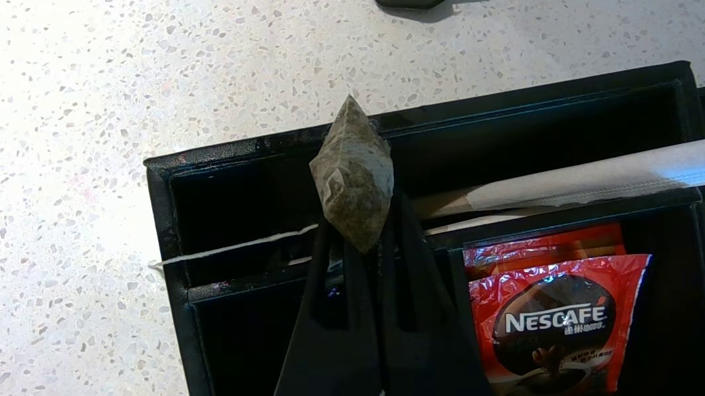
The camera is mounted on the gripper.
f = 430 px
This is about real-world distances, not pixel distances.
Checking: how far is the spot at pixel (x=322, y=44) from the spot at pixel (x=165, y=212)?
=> They're about 15.0 cm apart.
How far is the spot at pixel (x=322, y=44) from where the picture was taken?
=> Its depth is about 23.5 cm.
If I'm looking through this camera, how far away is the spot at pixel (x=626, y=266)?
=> Somewhere near 15.3 cm.
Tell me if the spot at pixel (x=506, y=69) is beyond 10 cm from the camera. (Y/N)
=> Y
